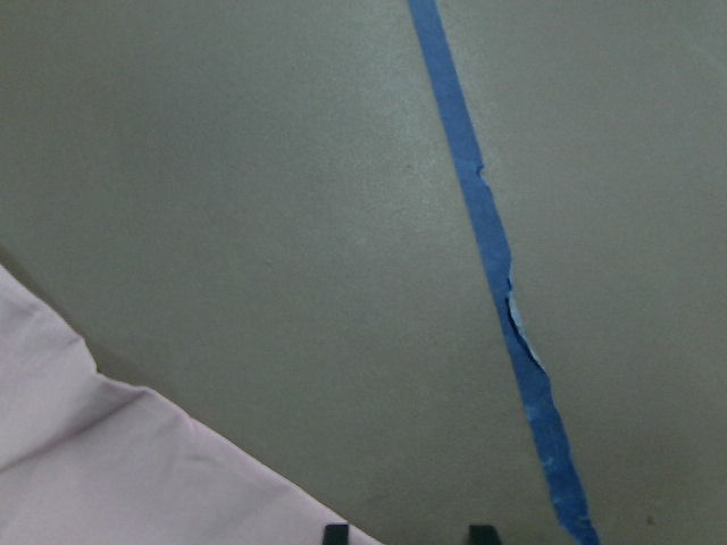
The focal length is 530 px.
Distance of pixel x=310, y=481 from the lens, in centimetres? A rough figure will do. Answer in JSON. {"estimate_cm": 16}
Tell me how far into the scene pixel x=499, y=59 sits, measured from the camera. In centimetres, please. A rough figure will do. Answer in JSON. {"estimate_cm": 19}
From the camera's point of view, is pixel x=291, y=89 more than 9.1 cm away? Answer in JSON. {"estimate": true}
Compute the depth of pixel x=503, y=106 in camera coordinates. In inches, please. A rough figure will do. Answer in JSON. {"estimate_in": 7}
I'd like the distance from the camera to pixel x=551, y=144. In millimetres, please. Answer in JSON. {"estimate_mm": 185}
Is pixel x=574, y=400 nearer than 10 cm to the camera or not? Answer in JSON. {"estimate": false}
